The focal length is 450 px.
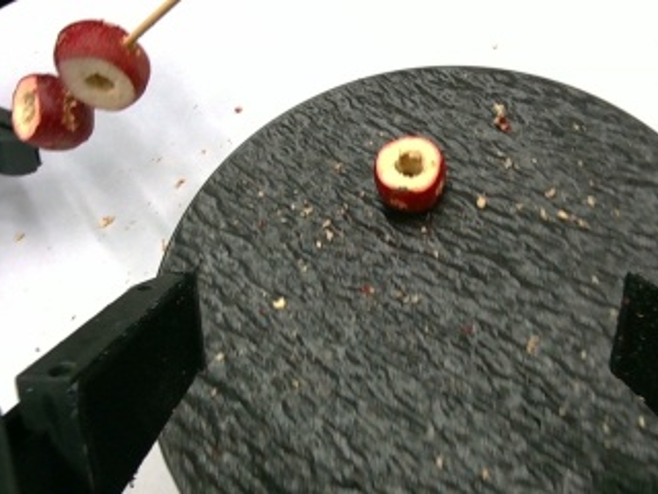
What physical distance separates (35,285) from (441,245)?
0.644ft

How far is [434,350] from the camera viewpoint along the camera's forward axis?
0.156m

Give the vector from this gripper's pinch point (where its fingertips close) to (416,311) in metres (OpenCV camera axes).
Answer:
(0.015, 0.016, 0.053)

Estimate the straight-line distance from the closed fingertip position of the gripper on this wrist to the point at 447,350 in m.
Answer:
0.057

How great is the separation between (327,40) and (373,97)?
84 millimetres

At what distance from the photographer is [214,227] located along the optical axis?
0.194 metres

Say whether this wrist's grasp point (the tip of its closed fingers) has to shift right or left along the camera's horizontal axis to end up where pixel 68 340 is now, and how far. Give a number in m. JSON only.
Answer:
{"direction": "left", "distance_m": 0.056}

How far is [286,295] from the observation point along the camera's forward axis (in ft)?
0.588

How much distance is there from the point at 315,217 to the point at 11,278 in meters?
0.161

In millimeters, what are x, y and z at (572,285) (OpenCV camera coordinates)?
(87, 14, 152)

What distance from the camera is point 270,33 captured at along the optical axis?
28.4 centimetres

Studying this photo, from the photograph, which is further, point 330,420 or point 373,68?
point 373,68

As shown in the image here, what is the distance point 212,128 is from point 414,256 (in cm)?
14.4

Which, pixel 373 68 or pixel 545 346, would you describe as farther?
pixel 373 68

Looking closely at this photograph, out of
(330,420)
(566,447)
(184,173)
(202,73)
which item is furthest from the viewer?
(202,73)

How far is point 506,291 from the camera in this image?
0.159m

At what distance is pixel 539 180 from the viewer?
17.3cm

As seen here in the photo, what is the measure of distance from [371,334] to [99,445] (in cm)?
11.2

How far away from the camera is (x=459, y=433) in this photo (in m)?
0.140

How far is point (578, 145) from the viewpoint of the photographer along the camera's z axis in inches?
6.74

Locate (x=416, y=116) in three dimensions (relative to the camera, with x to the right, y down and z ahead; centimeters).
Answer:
(4.0, -5.9, 20.0)

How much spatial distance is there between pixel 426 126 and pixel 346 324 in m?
0.096

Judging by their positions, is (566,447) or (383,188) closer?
(566,447)

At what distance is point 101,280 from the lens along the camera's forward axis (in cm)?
22.0

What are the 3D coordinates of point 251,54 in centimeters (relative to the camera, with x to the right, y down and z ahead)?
(-4.7, -11.8, 27.8)

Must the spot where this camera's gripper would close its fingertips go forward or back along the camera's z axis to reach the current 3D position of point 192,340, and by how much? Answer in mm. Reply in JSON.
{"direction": "back", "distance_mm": 22}

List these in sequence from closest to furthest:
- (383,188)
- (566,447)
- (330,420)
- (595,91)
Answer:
(566,447) < (330,420) < (383,188) < (595,91)
